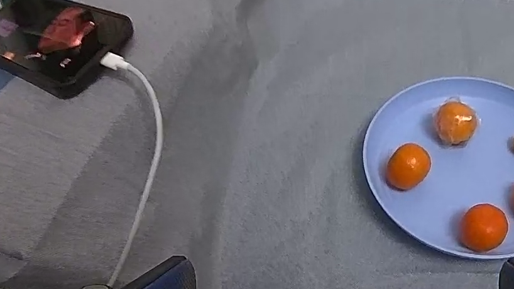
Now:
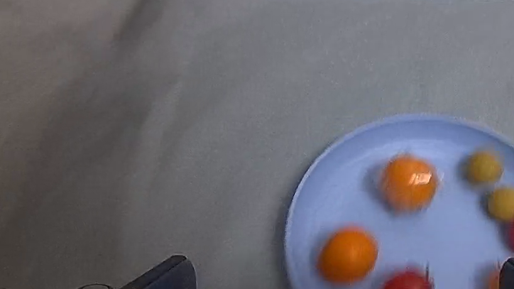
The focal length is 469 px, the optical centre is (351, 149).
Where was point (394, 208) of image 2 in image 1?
[444, 138]
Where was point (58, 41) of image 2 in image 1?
[202, 0]
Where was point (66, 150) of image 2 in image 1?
[204, 76]
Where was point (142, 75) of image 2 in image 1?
[253, 40]
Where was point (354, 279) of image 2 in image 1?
[412, 182]
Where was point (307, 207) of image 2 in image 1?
[380, 134]
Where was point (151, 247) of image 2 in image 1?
[256, 161]
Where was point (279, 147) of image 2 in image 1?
[358, 98]
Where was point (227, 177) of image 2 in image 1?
[317, 116]
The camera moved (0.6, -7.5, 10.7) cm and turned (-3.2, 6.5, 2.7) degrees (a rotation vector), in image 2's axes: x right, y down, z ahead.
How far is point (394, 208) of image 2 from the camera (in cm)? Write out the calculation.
In image 1: (444, 138)
Lens distortion: small
Without the rotation = (444, 138) rotated by (3.2, -6.5, -2.7) degrees = (389, 109)
Parallax in y = 109 - 208 = -99 px
Pixels from centre = 109 - 149 = -40 px
Depth = (focal length * move down - pixels from centre * move ahead) / parallax = (469 * (-7.5) - (-40) * 10.7) / (-99) = (-3517.5 - (-428)) / (-99) = -3089.5 / (-99) = 31.2 cm
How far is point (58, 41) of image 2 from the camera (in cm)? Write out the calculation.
In image 1: (202, 0)
Lens distortion: too large to triangulate
Depth: about 24.7 cm
